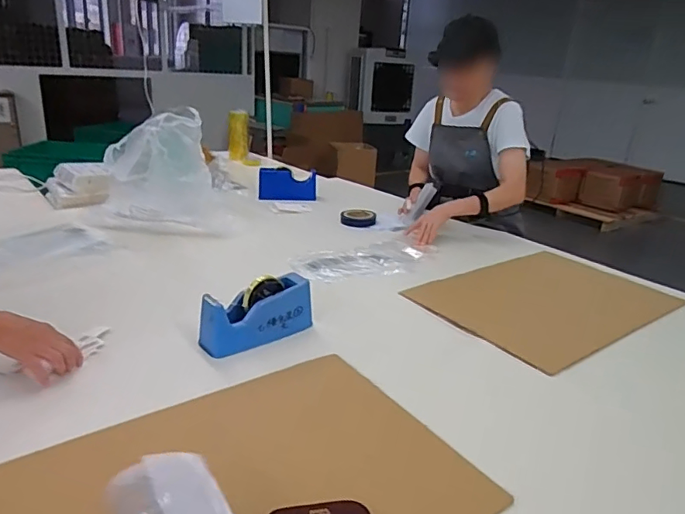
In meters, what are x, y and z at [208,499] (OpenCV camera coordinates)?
(-0.127, 0.229, 0.489)

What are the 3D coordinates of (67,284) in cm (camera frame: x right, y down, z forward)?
(-56.3, 5.6, 106.2)

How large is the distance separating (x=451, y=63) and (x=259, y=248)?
0.736 metres

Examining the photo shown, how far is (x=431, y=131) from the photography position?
159.8 centimetres

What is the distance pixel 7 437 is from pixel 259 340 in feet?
1.227

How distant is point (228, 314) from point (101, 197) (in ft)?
2.942

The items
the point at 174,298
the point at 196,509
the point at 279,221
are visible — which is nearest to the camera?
the point at 196,509

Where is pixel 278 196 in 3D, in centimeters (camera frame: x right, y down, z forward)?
(-21.1, -20.1, 171.0)

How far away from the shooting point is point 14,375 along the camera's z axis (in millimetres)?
764

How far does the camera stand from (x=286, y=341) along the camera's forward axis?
90.8 cm

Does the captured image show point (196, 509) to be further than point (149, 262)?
No

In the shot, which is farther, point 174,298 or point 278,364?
point 174,298

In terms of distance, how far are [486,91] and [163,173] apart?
35.39 inches

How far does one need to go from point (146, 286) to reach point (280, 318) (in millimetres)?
329

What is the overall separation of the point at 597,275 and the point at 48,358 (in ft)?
3.789

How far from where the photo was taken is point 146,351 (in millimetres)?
864

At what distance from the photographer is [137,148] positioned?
1266 mm

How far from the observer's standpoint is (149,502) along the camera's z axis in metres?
0.477

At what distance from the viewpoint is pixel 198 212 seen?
135.4 centimetres

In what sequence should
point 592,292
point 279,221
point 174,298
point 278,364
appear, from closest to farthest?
point 278,364
point 174,298
point 592,292
point 279,221

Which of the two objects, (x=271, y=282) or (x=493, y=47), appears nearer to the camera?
(x=271, y=282)

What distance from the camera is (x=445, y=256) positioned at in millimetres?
1294

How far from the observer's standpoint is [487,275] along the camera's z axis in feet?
3.999
